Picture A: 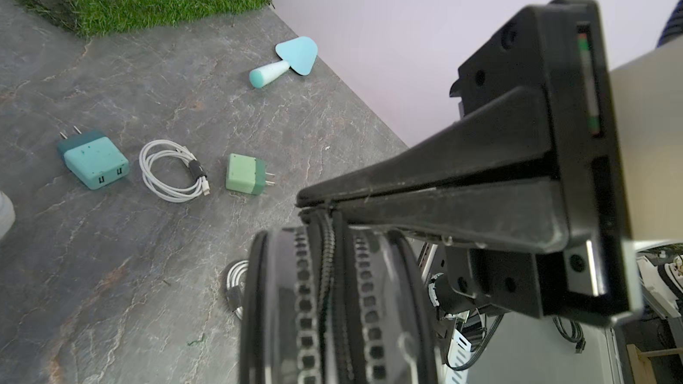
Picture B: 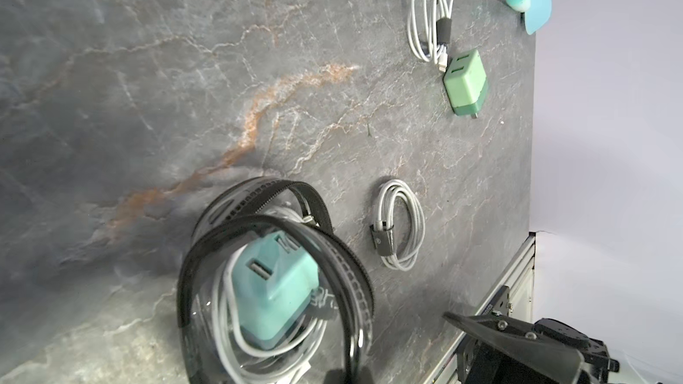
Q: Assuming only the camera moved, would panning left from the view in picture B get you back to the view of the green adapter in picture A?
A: no
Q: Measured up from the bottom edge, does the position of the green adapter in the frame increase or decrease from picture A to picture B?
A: increase
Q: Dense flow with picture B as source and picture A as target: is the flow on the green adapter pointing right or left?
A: left
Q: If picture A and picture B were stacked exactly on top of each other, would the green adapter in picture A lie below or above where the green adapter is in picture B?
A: below
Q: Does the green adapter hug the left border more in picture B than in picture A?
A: no
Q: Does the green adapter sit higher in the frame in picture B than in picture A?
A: yes
